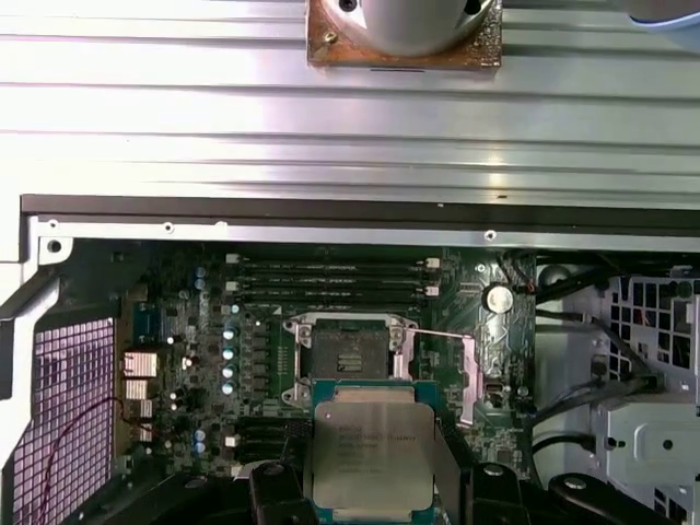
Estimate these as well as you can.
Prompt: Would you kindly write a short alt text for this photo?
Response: A gripper holds a square metal-topped chip above a green circuit board inside an open computer case.

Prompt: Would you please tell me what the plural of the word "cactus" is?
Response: The plural of "cactus" is "cacti", although "cactuses" is also accepted.

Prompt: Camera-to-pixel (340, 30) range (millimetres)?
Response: About 342 mm from the camera.

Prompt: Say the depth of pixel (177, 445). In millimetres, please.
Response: 332 mm.

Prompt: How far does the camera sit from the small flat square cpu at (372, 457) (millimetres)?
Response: Somewhere near 152 mm.

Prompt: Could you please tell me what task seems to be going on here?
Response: Installing or removing a CPU

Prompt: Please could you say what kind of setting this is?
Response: Inside an open computer case

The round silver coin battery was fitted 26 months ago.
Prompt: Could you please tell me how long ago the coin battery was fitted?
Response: The coin battery was fitted 26 months ago.

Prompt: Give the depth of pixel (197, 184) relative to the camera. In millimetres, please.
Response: Around 356 mm.

